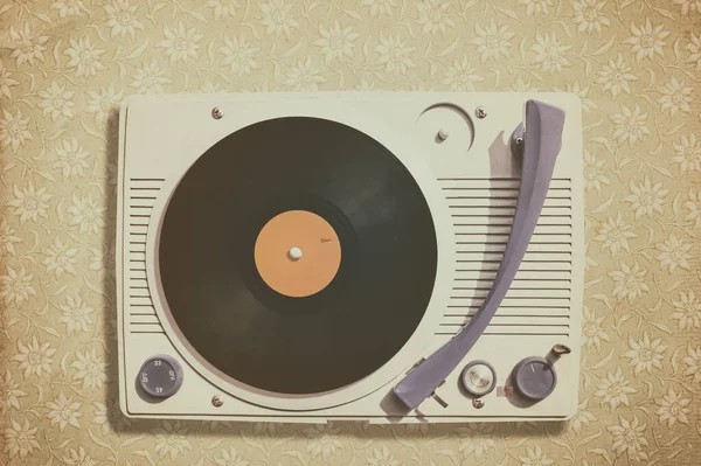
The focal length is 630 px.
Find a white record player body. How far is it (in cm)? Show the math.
Position in the image: (464, 250)
Edge pixels: (117, 243), (583, 257)
Apparent size = √((583 − 117)² + (257 − 243)²) = 466 px
True size ≈ 52.0 cm
Depth = focal length × true size / apparent size = 630 × 52.0 / 466 = 70.3 cm
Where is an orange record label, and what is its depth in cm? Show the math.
Position in the image: (297, 254)
Edge pixels: (287, 211), (307, 296)
Apparent size = √((307 − 287)² + (296 − 211)²) = 87 px
True size ≈ 9.3 cm
Depth = focal length × true size / apparent size = 630 × 9.3 / 87 = 67.3 cm
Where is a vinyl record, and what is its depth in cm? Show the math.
Position in the image: (263, 262)
Edge pixels: (167, 301), (427, 208)
Apparent size = √((427 − 167)² + (301 − 208)²) = 276 px
True size ≈ 29.7 cm
Depth = focal length × true size / apparent size = 630 × 29.7 / 276 = 67.8 cm
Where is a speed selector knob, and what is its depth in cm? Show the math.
Position in the image: (160, 376)
Edge pixels: (139, 383), (181, 369)
Apparent size = √((181 − 139)² + (383 − 369)²) = 44 px
True size ≈ 5.0 cm
Depth = focal length × true size / apparent size = 630 × 5.0 / 44 = 71.6 cm
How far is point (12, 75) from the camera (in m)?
0.783
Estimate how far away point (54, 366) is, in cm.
78.5
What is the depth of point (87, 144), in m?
0.779
